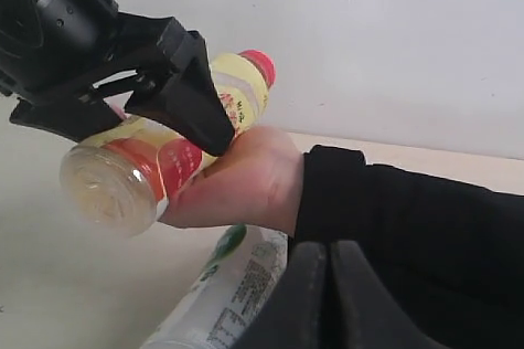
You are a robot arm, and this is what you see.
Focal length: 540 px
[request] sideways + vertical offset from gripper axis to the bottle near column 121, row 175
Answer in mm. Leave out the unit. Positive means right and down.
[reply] -98, 41
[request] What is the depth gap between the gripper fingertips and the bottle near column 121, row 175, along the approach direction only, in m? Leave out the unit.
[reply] 0.145
